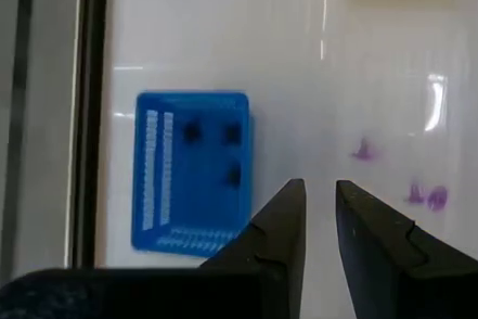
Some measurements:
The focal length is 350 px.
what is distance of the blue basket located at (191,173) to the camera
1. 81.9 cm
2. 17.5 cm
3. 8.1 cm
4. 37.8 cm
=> 4.
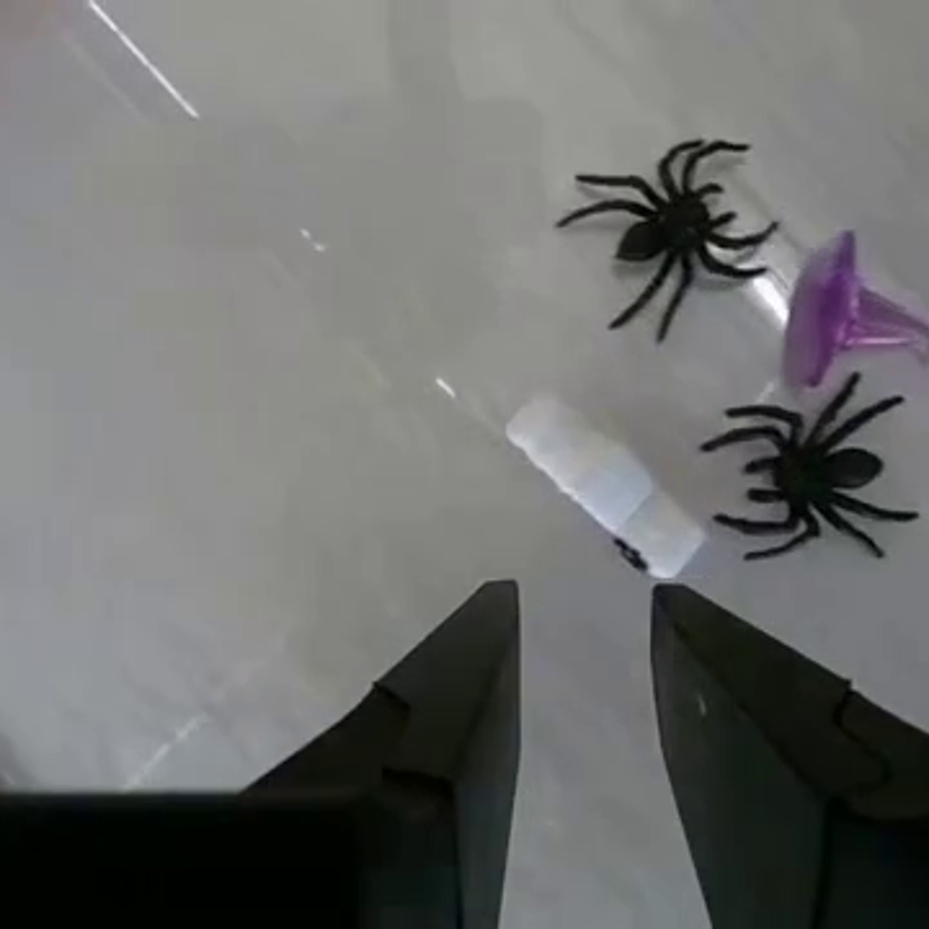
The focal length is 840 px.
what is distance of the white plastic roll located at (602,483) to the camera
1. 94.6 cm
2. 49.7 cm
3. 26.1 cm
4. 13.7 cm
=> 4.
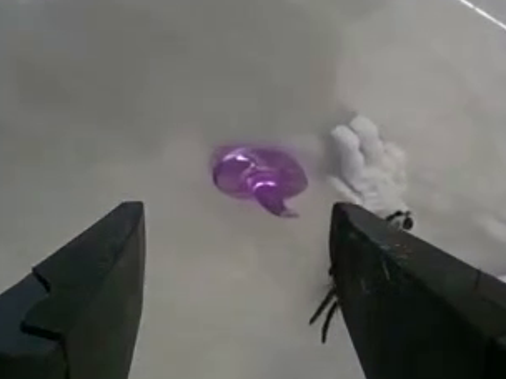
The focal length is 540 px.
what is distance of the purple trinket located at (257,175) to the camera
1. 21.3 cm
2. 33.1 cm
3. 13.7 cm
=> 3.
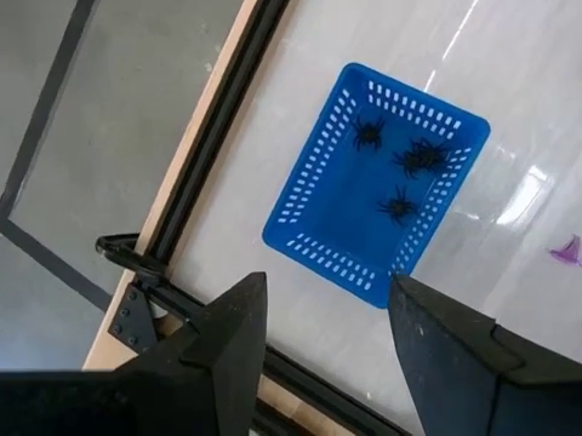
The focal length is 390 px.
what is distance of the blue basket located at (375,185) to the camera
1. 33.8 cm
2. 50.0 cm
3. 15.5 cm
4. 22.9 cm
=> 1.
